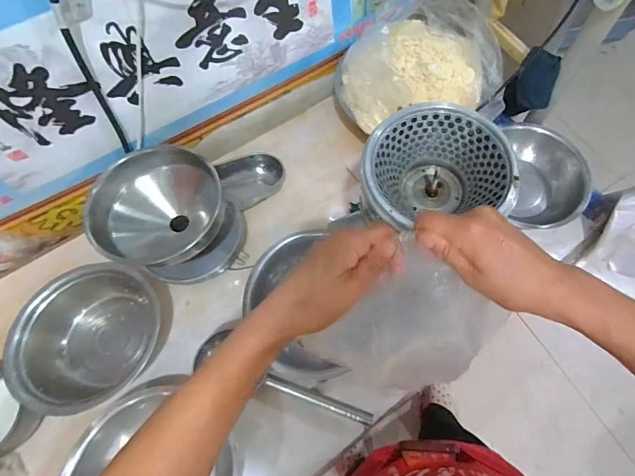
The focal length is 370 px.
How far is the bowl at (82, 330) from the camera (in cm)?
79.8
